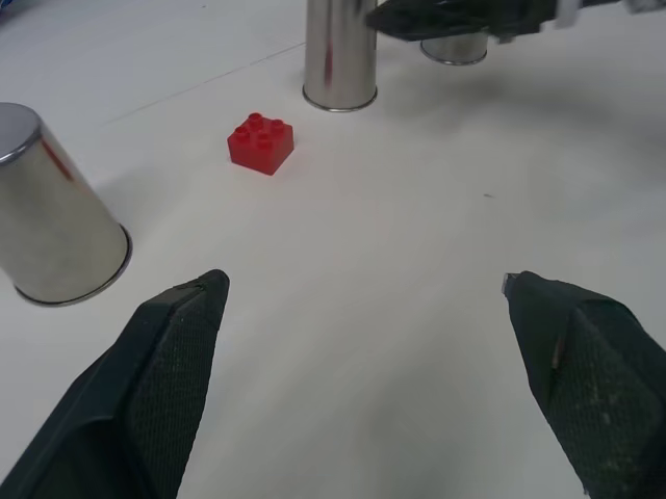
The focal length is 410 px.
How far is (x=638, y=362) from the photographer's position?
0.199 feet

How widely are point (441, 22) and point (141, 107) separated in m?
0.229

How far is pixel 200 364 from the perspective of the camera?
82mm

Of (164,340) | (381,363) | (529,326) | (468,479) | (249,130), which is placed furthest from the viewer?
(249,130)

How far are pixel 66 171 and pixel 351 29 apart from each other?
0.201 metres

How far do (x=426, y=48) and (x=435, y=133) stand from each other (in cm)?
11.5

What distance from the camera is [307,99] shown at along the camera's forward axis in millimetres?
327

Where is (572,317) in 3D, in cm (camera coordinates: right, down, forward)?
(4.3, 1.2, 7.2)

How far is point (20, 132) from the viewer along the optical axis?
177 millimetres

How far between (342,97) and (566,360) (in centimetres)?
28.1

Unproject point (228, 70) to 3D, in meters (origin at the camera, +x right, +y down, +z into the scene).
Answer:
(-0.090, -0.156, 0.351)

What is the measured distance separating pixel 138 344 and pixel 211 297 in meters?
0.026

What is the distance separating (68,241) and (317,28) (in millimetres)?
212

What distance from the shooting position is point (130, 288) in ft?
0.726

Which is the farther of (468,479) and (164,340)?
(468,479)

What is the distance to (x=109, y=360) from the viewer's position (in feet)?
0.207

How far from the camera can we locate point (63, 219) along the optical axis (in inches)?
7.84

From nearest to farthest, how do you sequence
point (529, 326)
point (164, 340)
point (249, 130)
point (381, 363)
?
point (164, 340), point (529, 326), point (381, 363), point (249, 130)

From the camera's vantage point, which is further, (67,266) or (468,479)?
(67,266)

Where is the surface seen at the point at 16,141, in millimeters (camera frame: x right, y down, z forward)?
(-136, -47, 174)

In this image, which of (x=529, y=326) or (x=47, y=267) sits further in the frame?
(x=47, y=267)

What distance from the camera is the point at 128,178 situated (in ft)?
0.889

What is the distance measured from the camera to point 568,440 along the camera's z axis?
0.242 feet
